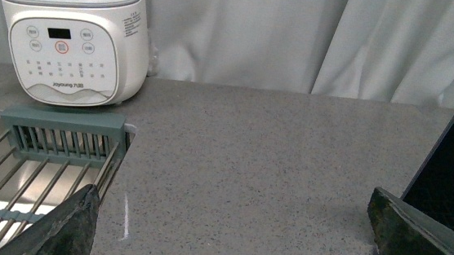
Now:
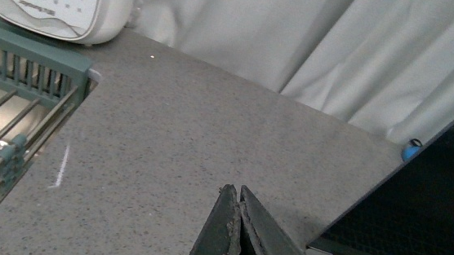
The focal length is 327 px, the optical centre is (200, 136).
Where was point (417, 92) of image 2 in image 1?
out of view
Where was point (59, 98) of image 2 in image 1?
[105, 157]
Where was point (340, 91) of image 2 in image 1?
[373, 73]
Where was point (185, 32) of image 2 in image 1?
[203, 63]
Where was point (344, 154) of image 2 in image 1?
[394, 135]
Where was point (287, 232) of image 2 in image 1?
[351, 231]
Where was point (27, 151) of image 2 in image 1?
hidden
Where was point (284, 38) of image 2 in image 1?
[297, 40]
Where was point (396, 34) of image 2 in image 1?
[412, 0]
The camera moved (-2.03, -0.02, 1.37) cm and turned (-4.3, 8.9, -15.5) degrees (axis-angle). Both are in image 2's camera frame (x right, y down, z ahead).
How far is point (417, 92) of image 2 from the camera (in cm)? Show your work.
Match in image 1: out of view, so can't triangulate
Depth ≈ 61.2 cm
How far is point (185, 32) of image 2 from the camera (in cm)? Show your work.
Match in image 1: (203, 63)
Lens distortion: small
Corrected for the turn = (203, 63) rotated by (4.3, -8.9, 15.5) degrees = (175, 33)
Shift in x = 175 - 185 = -10 px
Pixels from centre = 175 - 200 = -25 px
Depth = (focal length × move right - pixels from centre × move ahead) / shift = (327 × (-2.03) - (-25) × 1.37) / (-10) = (-663.81 - (-34.25)) / (-10) = -629.56 / (-10) = 63.0 cm
